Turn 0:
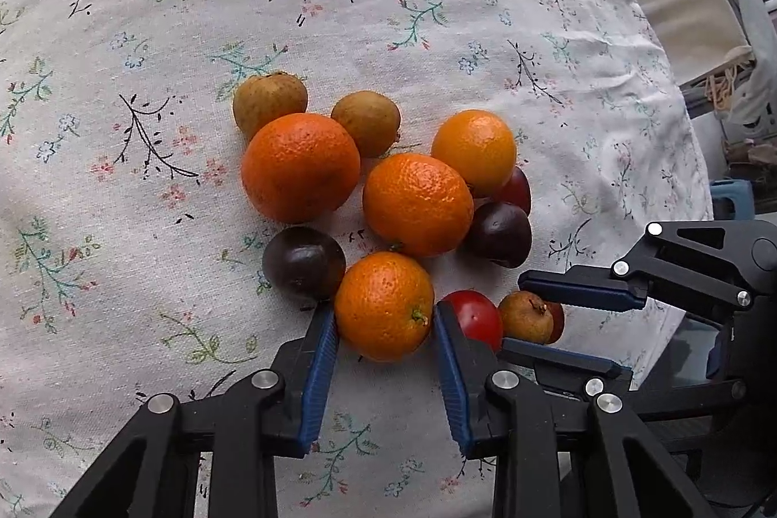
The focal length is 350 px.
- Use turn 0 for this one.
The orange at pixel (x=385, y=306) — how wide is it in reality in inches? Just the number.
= 1.3
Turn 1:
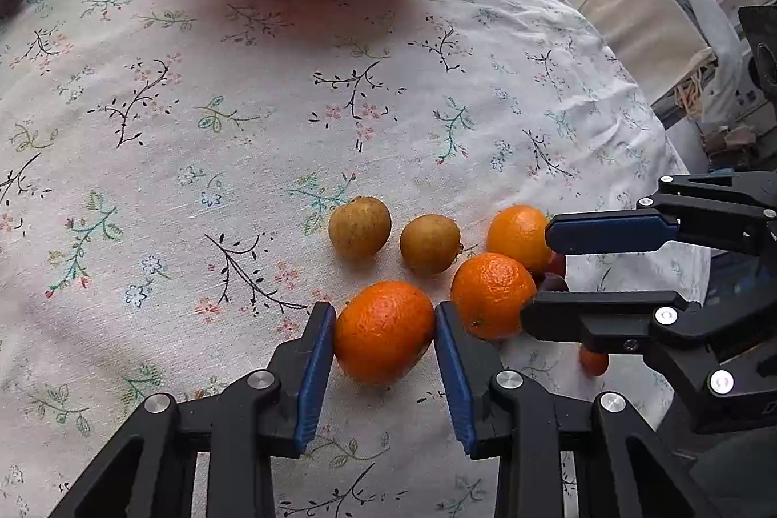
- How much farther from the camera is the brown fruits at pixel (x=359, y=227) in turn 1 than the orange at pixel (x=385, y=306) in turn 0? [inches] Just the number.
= 1.2
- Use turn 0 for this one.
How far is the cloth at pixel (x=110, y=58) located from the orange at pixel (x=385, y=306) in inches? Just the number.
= 6.0
